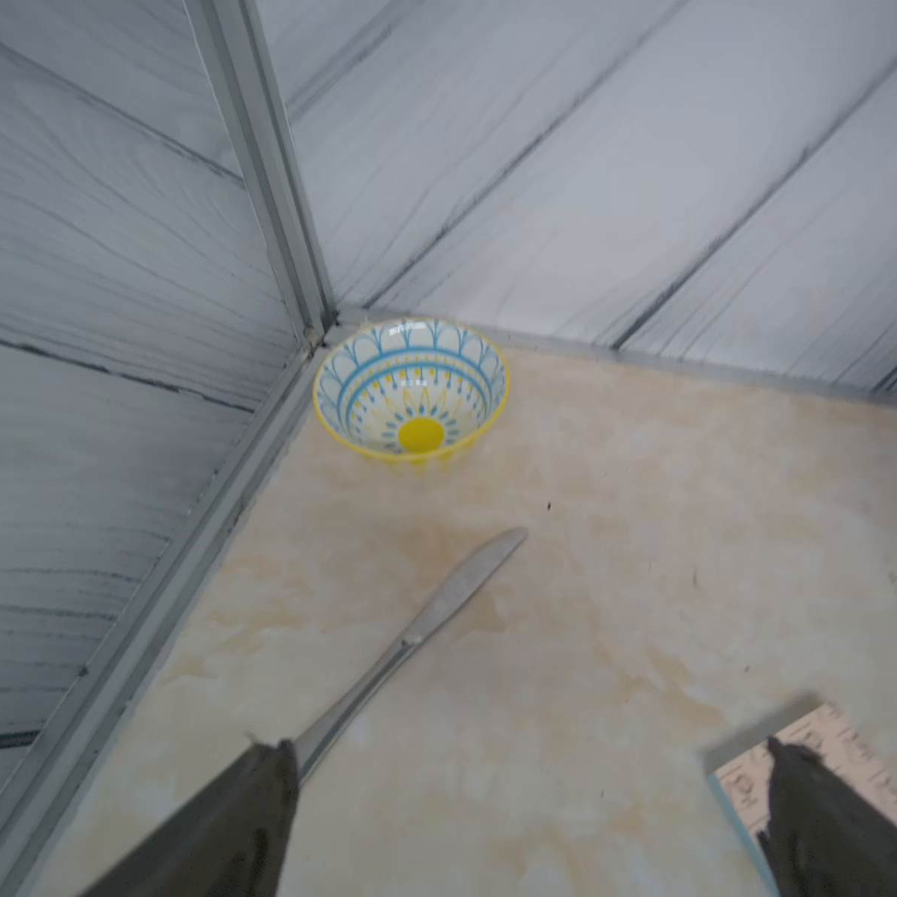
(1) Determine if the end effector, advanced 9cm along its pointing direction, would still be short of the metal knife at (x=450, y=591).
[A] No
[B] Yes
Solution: [B]
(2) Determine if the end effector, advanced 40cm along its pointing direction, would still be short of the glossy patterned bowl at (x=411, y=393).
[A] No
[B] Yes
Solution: [A]
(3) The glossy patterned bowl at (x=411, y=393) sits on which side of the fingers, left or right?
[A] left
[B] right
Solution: [A]
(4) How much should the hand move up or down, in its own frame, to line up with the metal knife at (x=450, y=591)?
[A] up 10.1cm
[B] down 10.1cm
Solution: [B]
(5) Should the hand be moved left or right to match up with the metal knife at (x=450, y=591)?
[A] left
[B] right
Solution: [A]
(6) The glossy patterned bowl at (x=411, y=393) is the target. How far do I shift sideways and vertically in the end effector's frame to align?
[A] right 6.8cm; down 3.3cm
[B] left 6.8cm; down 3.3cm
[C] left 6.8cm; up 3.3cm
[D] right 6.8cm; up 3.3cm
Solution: [B]
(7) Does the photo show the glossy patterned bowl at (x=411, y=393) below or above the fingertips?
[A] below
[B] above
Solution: [B]
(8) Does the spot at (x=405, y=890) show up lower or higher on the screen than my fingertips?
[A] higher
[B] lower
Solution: [B]
